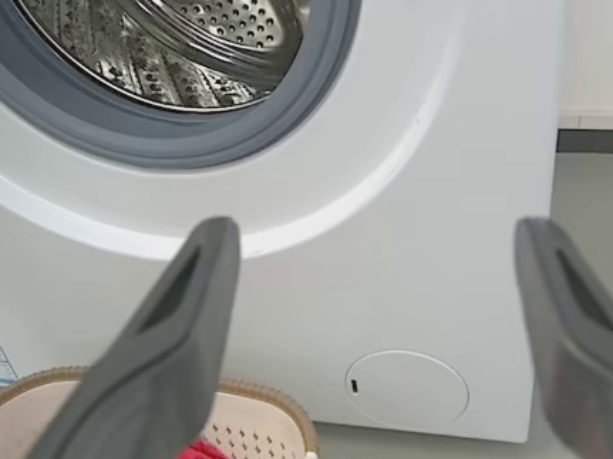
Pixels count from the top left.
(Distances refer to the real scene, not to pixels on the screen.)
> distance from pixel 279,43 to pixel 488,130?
Approximately 46.5 centimetres.
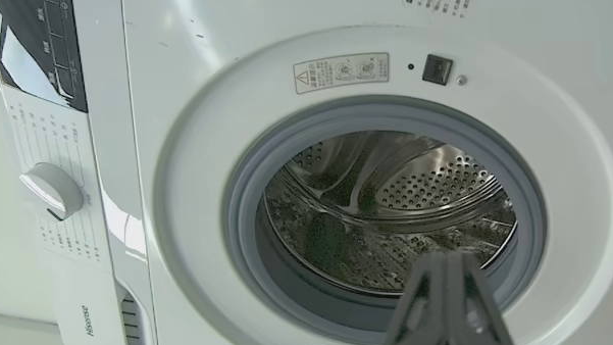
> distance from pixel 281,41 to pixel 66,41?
Approximately 16.7 centimetres.
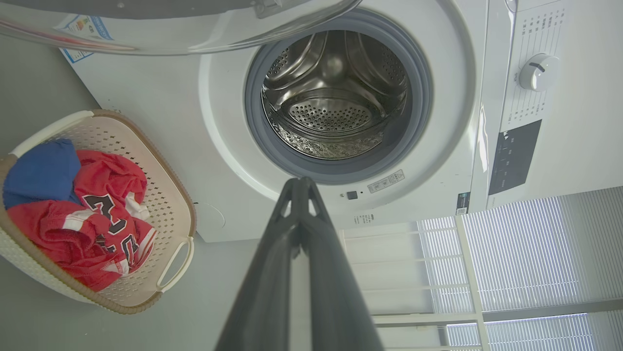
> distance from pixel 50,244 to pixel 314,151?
Approximately 47.6 centimetres.
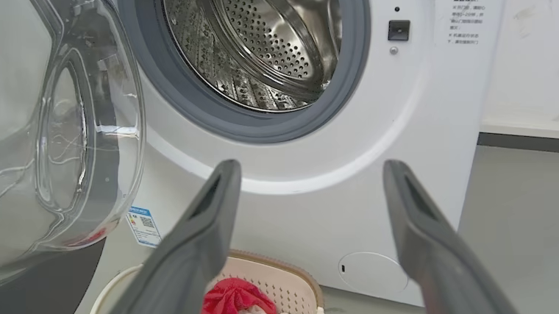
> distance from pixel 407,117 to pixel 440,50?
Approximately 8.6 centimetres.
